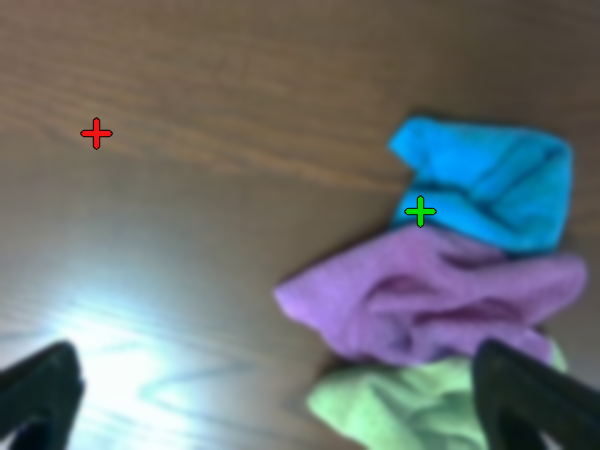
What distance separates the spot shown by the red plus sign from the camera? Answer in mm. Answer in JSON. {"result_mm": 370}
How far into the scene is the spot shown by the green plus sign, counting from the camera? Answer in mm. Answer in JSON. {"result_mm": 361}
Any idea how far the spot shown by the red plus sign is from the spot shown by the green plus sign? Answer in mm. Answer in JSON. {"result_mm": 307}
